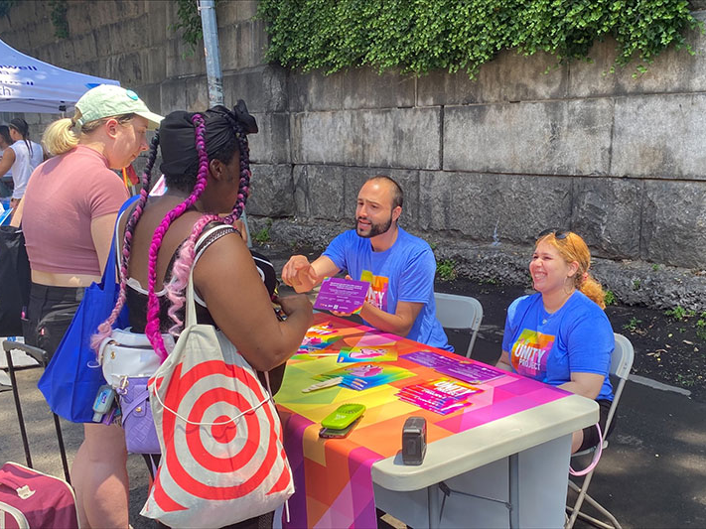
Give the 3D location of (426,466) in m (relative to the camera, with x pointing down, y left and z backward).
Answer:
(0.51, -0.19, -1.73)

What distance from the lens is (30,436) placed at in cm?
421

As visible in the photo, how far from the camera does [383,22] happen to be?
7350 millimetres

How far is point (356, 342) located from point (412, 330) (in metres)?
0.56

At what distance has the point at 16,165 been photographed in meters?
8.85

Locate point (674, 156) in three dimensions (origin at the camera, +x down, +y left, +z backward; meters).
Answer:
(-0.87, -2.60, -5.47)

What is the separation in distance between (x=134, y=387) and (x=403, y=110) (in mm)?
6133

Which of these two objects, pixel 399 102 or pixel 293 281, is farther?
pixel 399 102

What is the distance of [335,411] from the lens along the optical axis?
2.10 meters

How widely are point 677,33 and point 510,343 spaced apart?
351 centimetres

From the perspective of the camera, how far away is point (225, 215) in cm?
211

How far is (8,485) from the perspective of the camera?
2.71 m

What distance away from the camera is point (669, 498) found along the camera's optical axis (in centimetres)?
313

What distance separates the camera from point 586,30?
18.8ft

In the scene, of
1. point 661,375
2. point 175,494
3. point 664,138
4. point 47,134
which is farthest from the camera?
point 664,138

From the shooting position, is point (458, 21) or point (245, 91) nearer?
point (458, 21)

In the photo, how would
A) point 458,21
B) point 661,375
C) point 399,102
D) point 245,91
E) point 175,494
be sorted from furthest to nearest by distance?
point 245,91 → point 399,102 → point 458,21 → point 661,375 → point 175,494

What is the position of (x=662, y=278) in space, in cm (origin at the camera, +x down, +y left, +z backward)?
(11, -253, -554)

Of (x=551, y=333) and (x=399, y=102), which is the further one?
(x=399, y=102)

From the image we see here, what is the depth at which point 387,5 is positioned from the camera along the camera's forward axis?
728cm

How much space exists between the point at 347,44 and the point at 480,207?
8.33ft

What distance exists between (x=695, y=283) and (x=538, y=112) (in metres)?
2.11

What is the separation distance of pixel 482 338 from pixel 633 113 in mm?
2287
